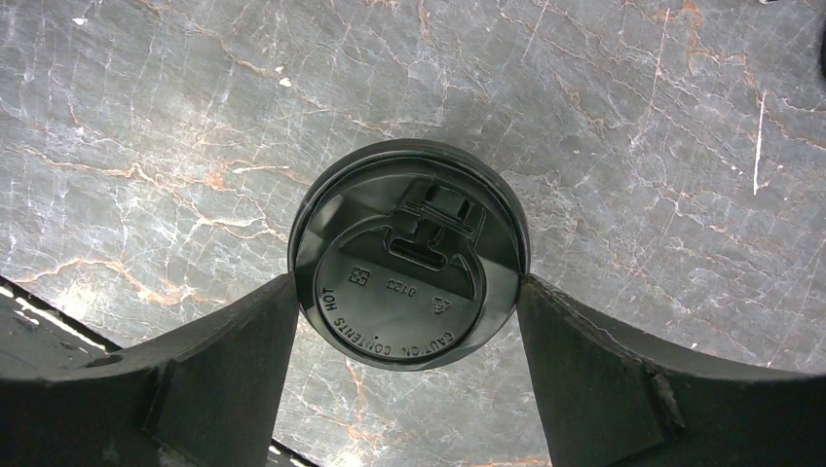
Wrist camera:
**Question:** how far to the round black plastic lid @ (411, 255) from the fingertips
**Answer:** About 1.4 cm straight-line.

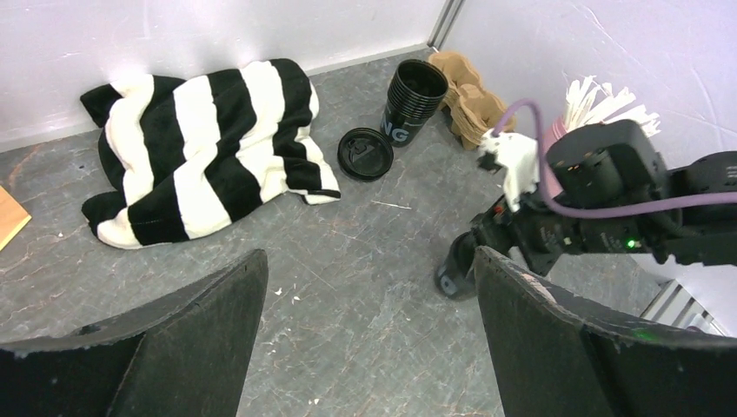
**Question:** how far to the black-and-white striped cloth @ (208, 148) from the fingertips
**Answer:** About 43.3 cm straight-line.

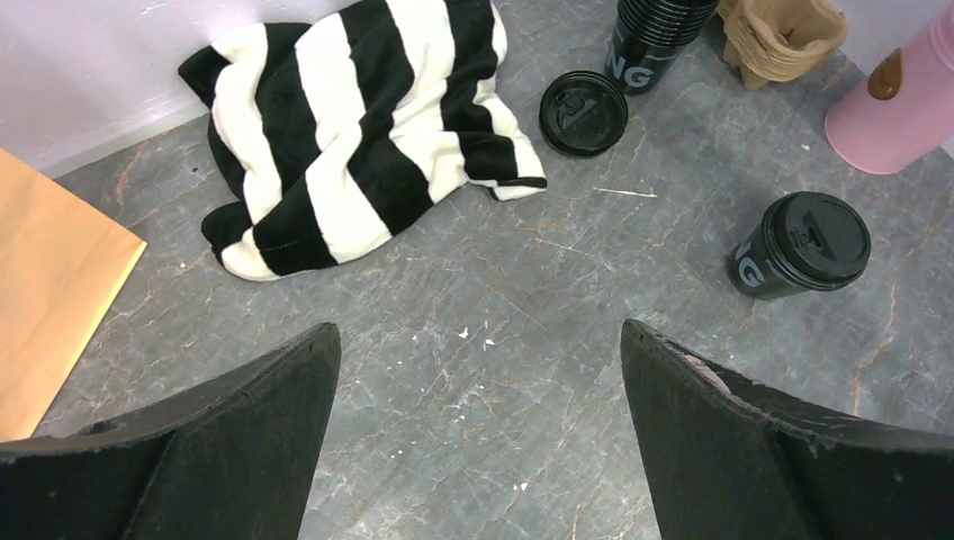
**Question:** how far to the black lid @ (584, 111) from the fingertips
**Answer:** About 43.3 cm straight-line.

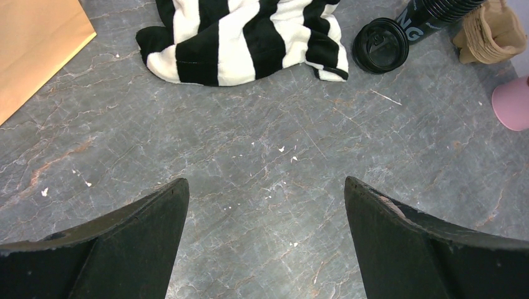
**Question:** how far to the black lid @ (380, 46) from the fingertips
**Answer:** About 44.3 cm straight-line.

